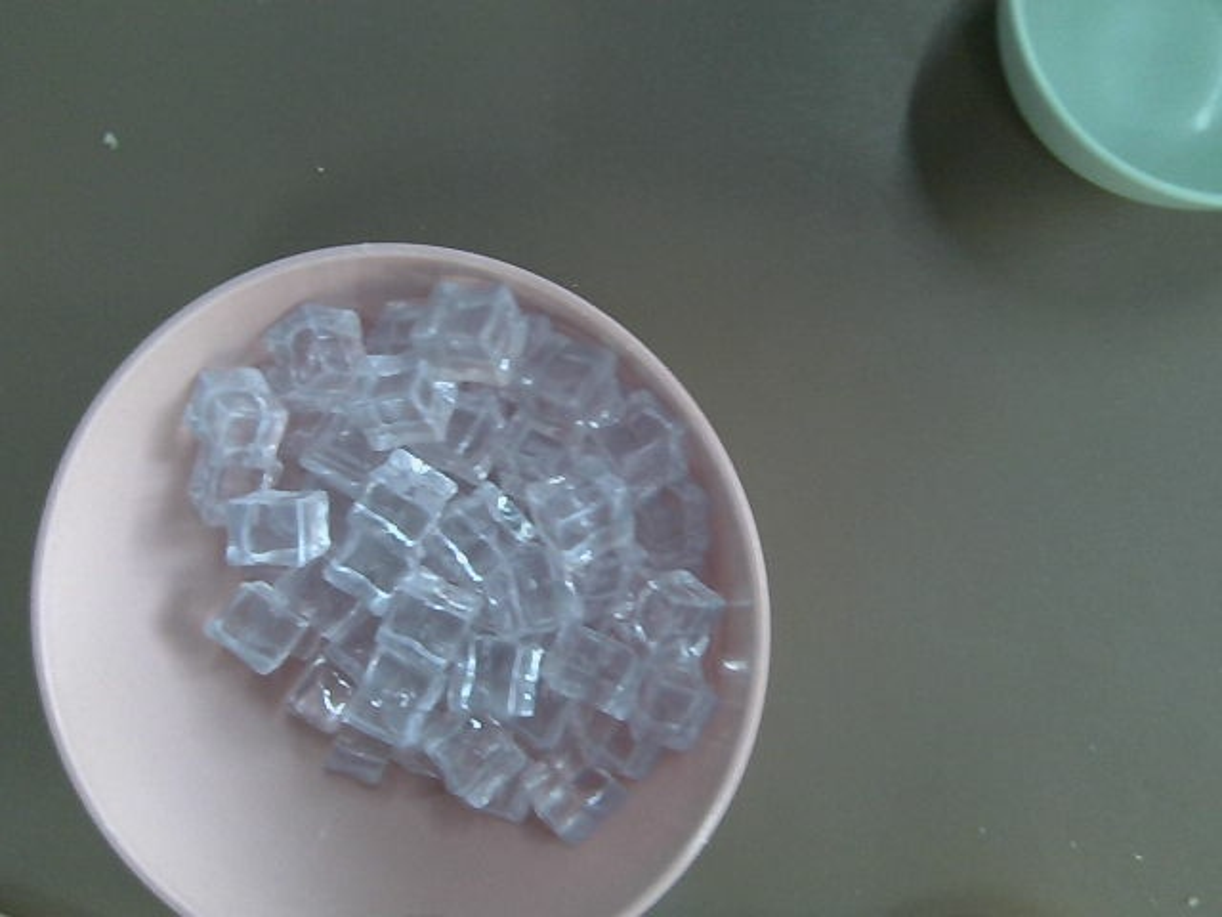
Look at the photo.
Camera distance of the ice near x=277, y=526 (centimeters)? 27.0 cm
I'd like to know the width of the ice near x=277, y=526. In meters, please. 0.029 m
